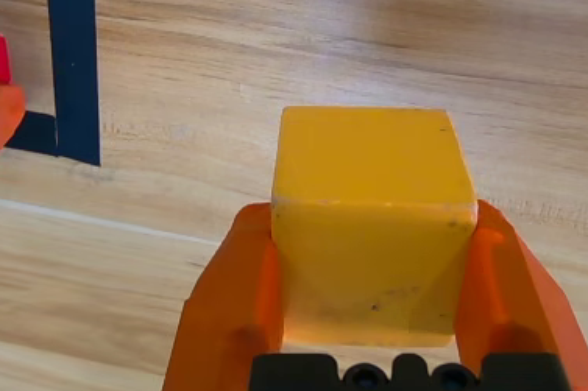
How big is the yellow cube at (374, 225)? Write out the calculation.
Real span ≈ 5.6 cm
Opposite edges: (374, 108), (374, 345)
Span in pixels = 345 − 108 = 237 px
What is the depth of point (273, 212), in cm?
12.4
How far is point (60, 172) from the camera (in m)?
0.276
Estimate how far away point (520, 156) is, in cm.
24.3
